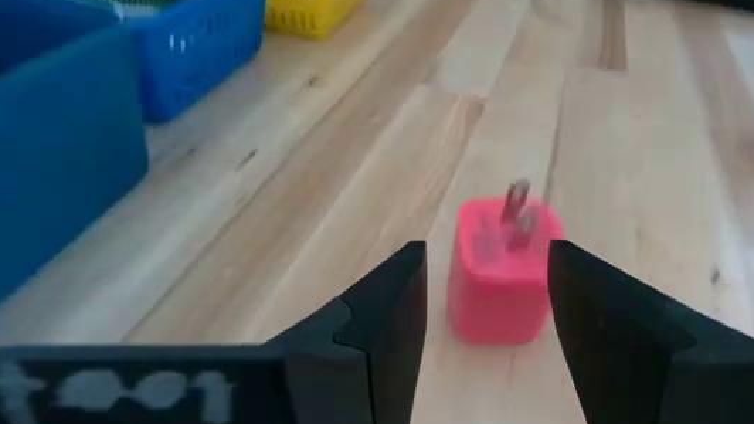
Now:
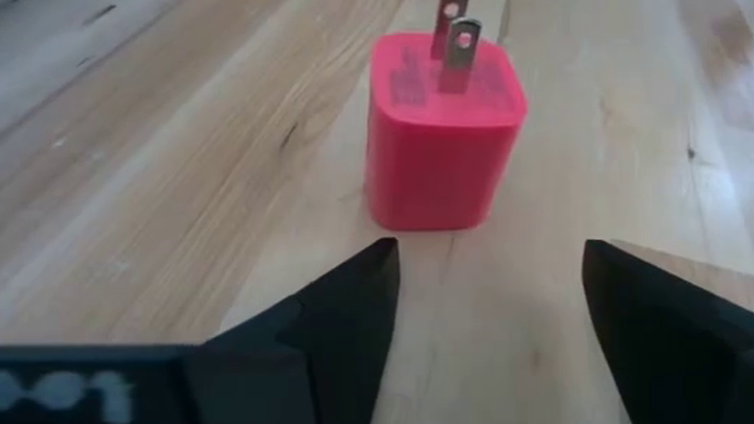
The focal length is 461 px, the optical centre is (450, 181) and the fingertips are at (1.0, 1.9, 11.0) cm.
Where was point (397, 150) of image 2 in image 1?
[475, 295]
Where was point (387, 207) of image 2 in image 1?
[465, 330]
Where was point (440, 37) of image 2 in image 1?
[508, 210]
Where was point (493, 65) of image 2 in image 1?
[545, 230]
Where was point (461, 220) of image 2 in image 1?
[519, 342]
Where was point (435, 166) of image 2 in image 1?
[502, 305]
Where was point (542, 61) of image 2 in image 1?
[586, 190]
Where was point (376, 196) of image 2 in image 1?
[457, 322]
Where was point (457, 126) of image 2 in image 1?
[519, 281]
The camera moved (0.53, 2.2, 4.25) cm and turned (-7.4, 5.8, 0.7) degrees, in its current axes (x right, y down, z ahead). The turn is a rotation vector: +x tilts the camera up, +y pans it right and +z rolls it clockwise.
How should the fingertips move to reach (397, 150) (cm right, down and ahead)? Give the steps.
Match in image 1: (475, 295)
Lens distortion: small
Without the rotation = (475, 295) rotated by (7.4, -5.8, -0.7) degrees = (429, 233)
Shift in y = 233 - 150 = 83 px
Pixels from centre = 233 - 181 = 52 px
Depth = (focal length × move down - pixels from centre × move ahead) / shift = (461 × 2.2 - 52 × 4.25) / 83 = (1014.2 - 221) / 83 = 793.2 / 83 = 9.6 cm
Right of the camera = (x - centre x) × depth / focal length = (397 - 450) × 9.6 / 461 = -1.1 cm
Down from the camera = (y - centre y) × depth / focal length = (150 - 181) × 9.6 / 461 = -0.6 cm
From the fingertips = (right, down, depth) - fingertips = (-1.1, -0.6, 9.6) - (1.0, 1.9, 11.0) = (-2.1, -2.5, -1.4) cm
Between the fingers? no
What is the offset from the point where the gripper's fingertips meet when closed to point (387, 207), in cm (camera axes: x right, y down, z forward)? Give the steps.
Match in image 1: (465, 330)
Lens distortion: small
Without the rotation = (465, 330) rotated by (7.4, -5.8, -0.7) degrees = (420, 267)
Shift in y = 267 - 207 = 60 px
Pixels from centre = 267 - 181 = 86 px
Depth = (focal length × move down - pixels from centre × move ahead) / shift = (461 × 2.2 - 86 × 4.25) / 60 = (1014.2 - 365.5) / 60 = 648.7 / 60 = 10.8 cm
Right of the camera = (x - centre x) × depth / focal length = (387 - 450) × 10.8 / 461 = -1.5 cm
Down from the camera = (y - centre y) × depth / focal length = (207 - 181) × 10.8 / 461 = 0.6 cm
From the fingertips = (right, down, depth) - fingertips = (-1.5, 0.6, 10.8) - (1.0, 1.9, 11.0) = (-2.5, -1.3, -0.2) cm
Between the fingers? maybe
